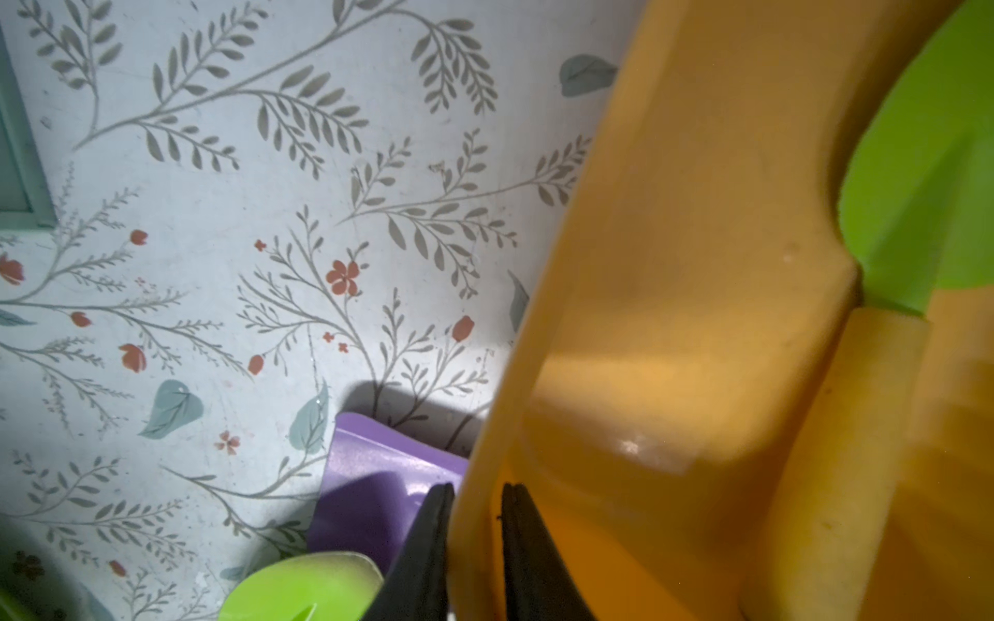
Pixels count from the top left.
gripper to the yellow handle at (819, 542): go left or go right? right
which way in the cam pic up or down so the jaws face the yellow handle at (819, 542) down
